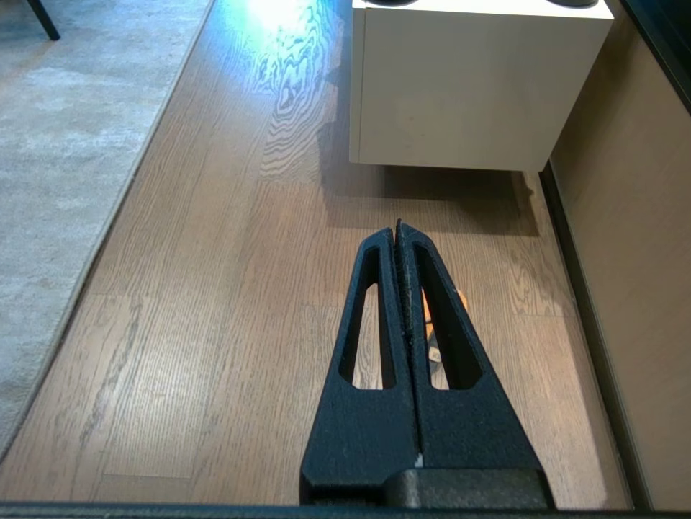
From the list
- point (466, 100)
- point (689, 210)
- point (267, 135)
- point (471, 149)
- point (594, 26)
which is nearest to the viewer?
point (689, 210)

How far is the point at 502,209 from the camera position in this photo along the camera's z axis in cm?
98.3

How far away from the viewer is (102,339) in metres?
0.79

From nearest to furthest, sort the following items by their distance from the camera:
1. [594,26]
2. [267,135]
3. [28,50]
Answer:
[594,26] → [267,135] → [28,50]

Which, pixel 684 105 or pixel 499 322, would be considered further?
pixel 499 322

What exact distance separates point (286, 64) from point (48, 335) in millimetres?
892

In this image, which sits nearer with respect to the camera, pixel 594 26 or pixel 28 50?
pixel 594 26

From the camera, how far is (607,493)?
0.66 meters

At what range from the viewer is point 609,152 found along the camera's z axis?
747 millimetres

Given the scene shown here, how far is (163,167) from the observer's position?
102.9 centimetres

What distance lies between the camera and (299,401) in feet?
2.39

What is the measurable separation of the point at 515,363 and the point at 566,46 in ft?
1.67

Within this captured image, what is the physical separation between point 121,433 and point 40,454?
0.11 m

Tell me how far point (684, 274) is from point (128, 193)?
993 millimetres

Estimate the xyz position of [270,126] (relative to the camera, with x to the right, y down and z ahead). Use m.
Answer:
(-0.183, -0.323, 1.121)

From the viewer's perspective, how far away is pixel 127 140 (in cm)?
107.6

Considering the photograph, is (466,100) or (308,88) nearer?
(466,100)

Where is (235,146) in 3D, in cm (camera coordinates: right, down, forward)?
(-25.7, -26.3, 107.5)

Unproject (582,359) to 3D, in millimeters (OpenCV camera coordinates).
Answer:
(409, 171, 783)

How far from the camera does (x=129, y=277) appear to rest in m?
0.86

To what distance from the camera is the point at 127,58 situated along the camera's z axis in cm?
126.8

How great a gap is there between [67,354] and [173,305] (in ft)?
0.59

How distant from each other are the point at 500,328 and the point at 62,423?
0.72m
